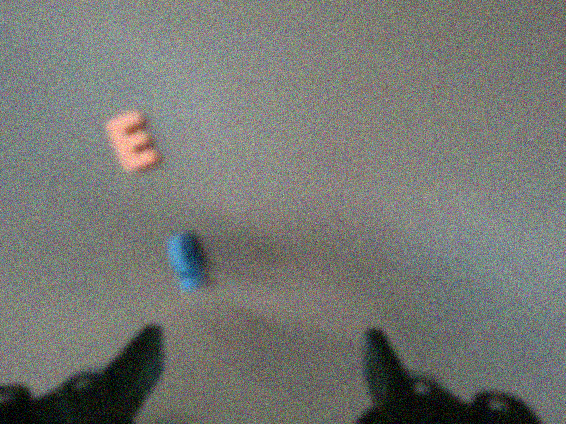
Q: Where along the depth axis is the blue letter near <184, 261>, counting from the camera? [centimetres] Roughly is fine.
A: 20 cm.
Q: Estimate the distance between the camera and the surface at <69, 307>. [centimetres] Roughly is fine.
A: The depth is 22 cm.
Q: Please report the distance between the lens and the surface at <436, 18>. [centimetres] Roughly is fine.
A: Maybe 20 cm.
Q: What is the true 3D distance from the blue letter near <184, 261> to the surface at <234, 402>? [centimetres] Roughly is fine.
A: They're about 10 cm apart.
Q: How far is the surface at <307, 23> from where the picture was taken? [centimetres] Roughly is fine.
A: Estimated at 20 cm.
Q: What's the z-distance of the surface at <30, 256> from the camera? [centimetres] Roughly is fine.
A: That's 21 cm.
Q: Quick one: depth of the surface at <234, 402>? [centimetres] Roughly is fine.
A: I'd say 23 cm.
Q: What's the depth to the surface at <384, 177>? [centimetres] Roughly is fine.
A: Close to 21 cm.
